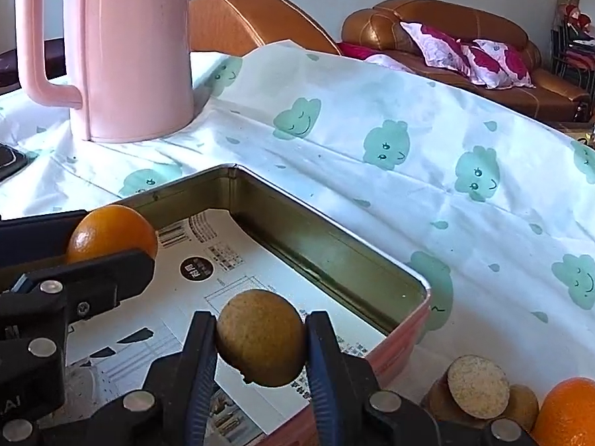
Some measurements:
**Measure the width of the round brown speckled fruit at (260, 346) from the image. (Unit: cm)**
3 cm

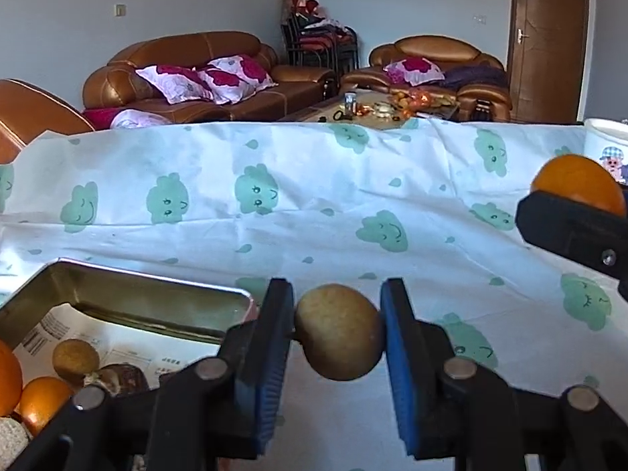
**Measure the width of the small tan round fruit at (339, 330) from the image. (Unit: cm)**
2 cm

